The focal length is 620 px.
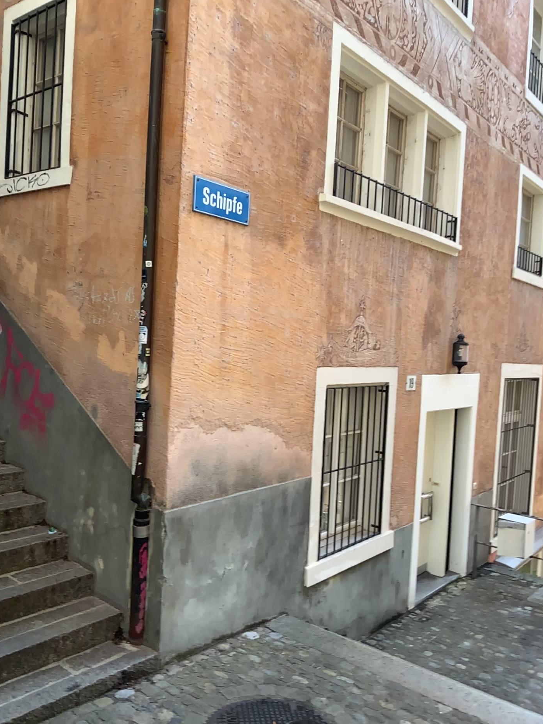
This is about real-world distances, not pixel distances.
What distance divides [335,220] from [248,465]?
2.06m

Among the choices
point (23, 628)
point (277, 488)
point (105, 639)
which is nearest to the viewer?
point (23, 628)

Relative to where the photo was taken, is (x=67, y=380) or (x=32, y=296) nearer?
(x=67, y=380)

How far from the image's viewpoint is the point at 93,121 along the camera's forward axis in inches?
167

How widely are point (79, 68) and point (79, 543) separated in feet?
10.8

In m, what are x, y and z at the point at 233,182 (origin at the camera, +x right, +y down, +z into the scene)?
(-0.25, -1.17, 4.03)

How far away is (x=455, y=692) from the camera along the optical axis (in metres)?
3.70

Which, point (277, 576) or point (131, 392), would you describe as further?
point (277, 576)

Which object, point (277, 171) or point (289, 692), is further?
point (277, 171)

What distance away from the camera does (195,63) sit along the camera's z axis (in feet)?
12.2

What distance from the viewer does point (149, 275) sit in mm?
3835

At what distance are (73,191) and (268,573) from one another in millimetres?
3100

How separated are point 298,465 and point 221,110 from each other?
103 inches

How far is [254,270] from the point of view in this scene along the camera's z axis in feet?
13.9

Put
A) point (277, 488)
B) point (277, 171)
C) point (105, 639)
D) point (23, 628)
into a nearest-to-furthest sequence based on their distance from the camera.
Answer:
point (23, 628)
point (105, 639)
point (277, 171)
point (277, 488)

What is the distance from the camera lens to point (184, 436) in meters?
3.84

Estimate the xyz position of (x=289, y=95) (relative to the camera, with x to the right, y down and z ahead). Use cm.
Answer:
(13, -190, 441)

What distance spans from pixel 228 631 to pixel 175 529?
961mm

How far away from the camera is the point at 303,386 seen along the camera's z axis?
481 cm

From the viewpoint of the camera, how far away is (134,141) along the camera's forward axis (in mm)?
3922

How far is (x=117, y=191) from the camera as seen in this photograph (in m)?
4.05

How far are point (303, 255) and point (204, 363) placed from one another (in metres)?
1.27

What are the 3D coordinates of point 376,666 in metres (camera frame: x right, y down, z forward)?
(0.67, 1.93, 3.94)
